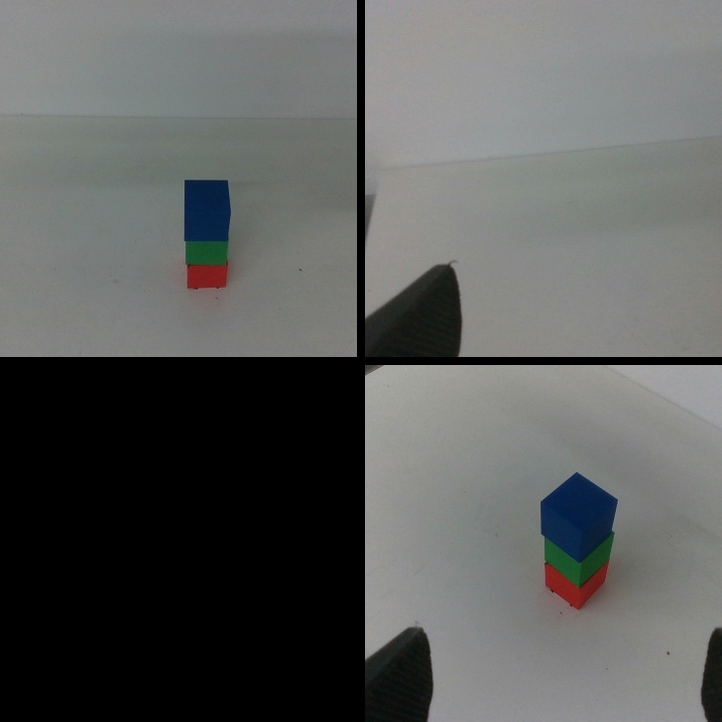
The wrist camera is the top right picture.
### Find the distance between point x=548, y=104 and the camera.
Roughly 67.7 centimeters.

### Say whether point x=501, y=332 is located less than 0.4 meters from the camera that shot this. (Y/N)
N

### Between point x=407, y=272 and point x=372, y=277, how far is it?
They're about 4.3 centimeters apart.

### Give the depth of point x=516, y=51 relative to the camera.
It's roughly 61.3 centimeters from the lens.

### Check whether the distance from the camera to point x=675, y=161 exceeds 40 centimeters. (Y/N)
Y

